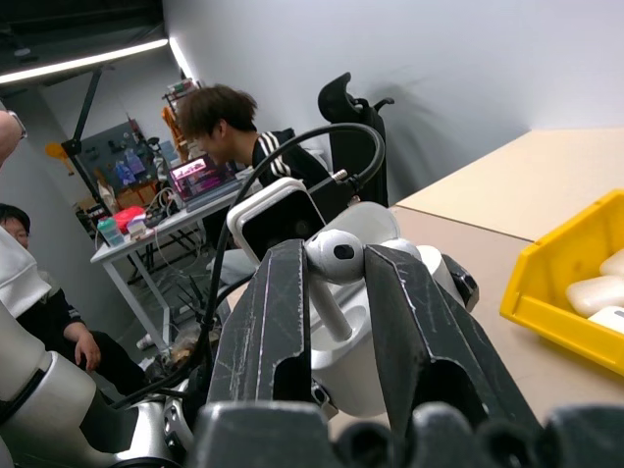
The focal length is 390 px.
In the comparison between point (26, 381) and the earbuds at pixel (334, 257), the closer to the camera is the earbuds at pixel (334, 257).
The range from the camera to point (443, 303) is 69 mm.
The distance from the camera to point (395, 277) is 75 mm.
